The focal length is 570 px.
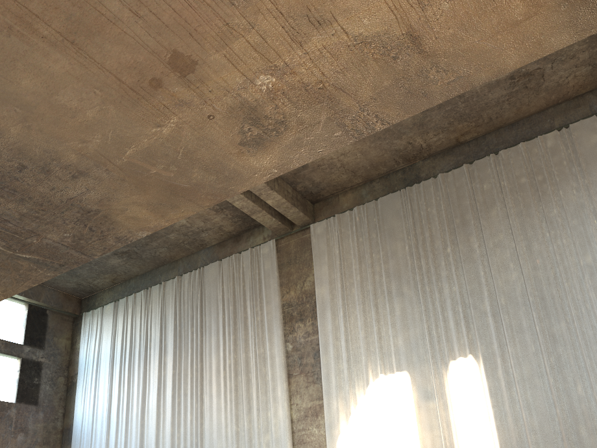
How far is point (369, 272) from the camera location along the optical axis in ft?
42.5

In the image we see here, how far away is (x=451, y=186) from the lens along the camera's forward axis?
1274 centimetres

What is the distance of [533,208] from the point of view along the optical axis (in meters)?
11.5

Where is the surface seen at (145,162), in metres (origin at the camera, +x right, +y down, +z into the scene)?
(-1.10, -0.43, 4.22)

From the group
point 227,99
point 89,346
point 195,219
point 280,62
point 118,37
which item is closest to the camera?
point 118,37

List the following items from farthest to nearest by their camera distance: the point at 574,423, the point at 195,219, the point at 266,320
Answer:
1. the point at 195,219
2. the point at 266,320
3. the point at 574,423

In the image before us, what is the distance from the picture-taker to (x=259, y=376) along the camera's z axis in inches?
529

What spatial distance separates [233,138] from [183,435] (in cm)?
1186

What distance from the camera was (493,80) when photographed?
1164 centimetres

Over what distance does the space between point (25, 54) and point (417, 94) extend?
233 cm

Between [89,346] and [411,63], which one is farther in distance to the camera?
[89,346]

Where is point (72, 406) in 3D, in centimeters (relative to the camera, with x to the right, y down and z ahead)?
(-702, 562, 1716)

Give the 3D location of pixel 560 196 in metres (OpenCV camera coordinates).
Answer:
(5.14, -0.53, 11.29)

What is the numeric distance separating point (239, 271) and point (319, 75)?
471 inches

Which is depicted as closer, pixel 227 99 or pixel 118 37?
pixel 118 37

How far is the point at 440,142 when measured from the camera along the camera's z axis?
13.2 meters

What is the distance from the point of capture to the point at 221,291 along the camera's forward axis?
15324mm

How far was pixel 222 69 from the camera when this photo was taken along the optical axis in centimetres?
352

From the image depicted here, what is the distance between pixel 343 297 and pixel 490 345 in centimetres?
360

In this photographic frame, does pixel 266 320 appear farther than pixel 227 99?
Yes

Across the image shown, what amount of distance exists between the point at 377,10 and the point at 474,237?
369 inches

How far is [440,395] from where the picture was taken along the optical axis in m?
10.9

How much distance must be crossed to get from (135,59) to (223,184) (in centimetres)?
130
